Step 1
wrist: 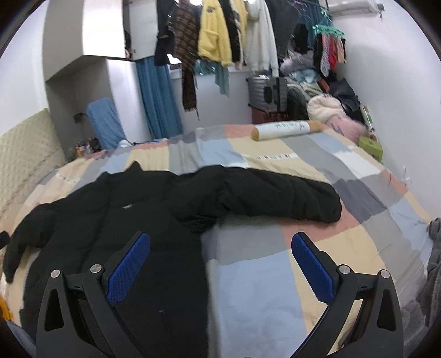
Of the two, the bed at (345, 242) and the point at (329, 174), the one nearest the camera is the bed at (345, 242).
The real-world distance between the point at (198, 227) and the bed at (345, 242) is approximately 349 mm.
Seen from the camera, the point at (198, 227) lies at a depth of 355 mm.
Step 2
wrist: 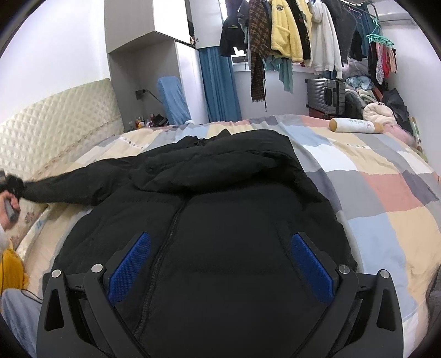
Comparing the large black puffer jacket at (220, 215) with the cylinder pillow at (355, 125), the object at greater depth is the cylinder pillow.
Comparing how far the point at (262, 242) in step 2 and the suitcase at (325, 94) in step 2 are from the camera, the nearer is the point at (262, 242) in step 2.
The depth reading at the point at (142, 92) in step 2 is 1296 mm.
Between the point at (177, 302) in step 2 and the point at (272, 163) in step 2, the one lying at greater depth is the point at (272, 163) in step 2.
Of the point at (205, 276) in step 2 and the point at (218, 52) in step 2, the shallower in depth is the point at (205, 276) in step 2.
